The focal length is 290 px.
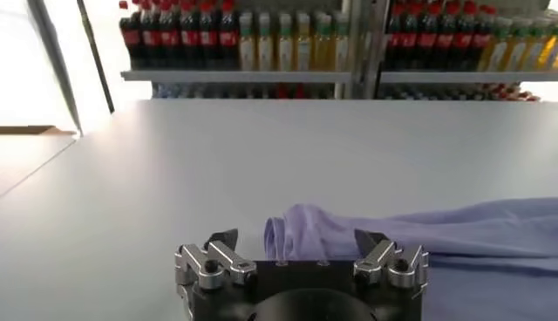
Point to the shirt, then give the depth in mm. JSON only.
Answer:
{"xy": [296, 234], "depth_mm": 301}

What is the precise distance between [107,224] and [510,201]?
46.7 cm

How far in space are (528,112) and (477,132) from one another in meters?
0.199

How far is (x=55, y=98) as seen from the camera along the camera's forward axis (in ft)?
5.782

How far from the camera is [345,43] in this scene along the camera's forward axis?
3.527ft

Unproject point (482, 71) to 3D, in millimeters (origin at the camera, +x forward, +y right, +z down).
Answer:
(1137, 812, -375)

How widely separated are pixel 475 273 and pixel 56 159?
0.547 meters

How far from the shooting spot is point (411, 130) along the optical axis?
0.521m

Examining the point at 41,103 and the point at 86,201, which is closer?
the point at 86,201

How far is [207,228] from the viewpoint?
31.1cm

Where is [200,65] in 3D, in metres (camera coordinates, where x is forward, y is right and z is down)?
(1.109, -0.305, -0.383)

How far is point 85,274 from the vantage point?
0.260 metres

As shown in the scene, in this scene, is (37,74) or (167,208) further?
(37,74)

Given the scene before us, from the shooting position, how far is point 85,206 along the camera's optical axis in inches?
13.21

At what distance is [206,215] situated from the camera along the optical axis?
0.328 metres

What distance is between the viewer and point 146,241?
294 millimetres

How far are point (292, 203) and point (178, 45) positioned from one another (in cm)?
95.0

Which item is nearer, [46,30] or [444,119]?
[444,119]
